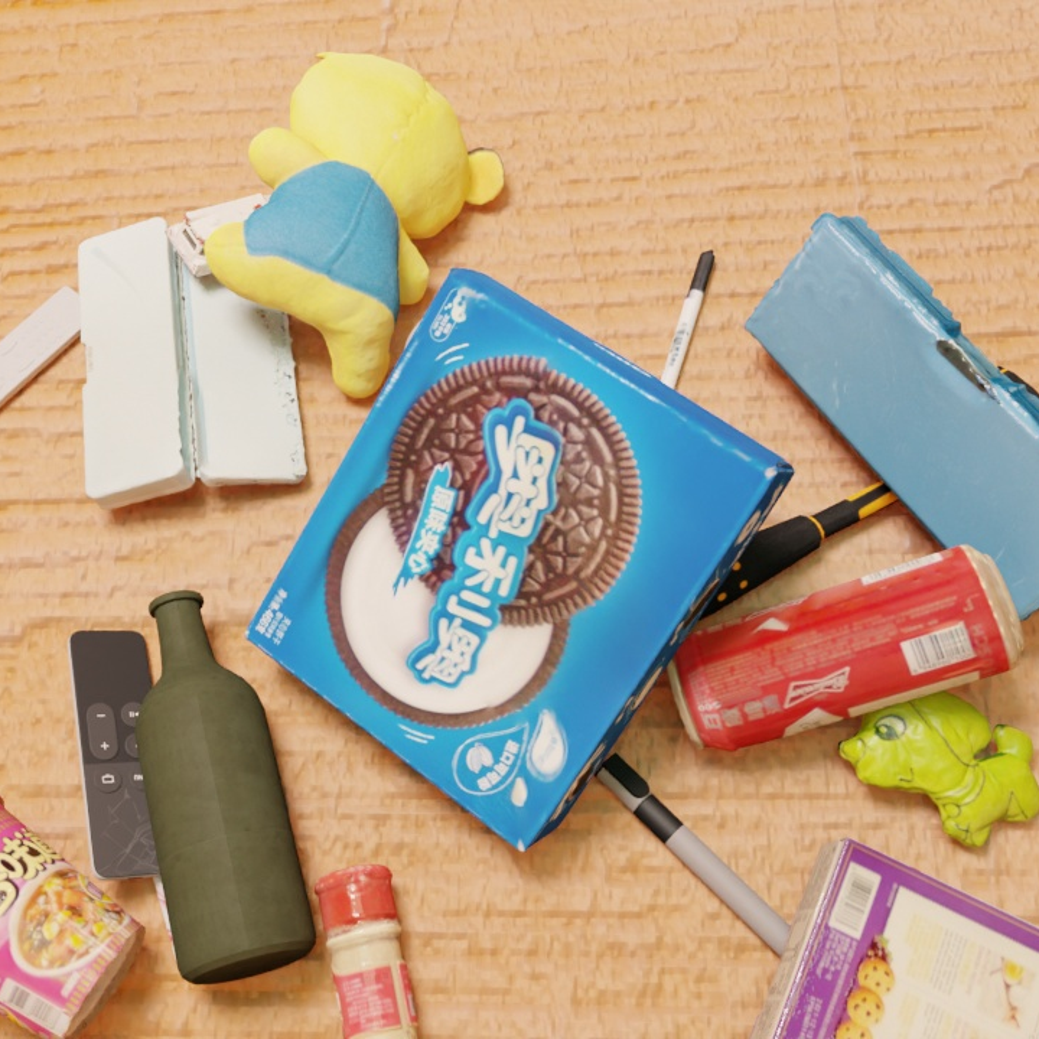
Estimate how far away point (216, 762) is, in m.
0.674
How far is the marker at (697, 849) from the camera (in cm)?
69.2
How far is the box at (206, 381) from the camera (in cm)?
83.1
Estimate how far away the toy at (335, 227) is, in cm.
82.3
